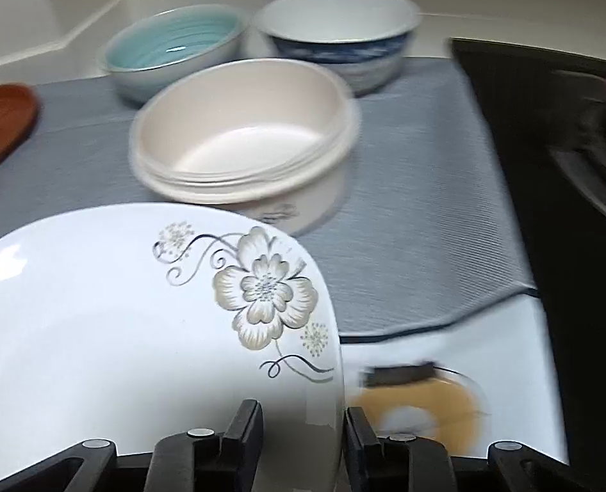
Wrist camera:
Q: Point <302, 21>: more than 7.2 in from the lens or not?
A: yes
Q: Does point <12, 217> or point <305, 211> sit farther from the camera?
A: point <12, 217>
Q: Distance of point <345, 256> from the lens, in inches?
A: 9.4 in
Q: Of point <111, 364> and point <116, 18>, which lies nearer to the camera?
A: point <111, 364>
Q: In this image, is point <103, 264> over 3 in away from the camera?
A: yes
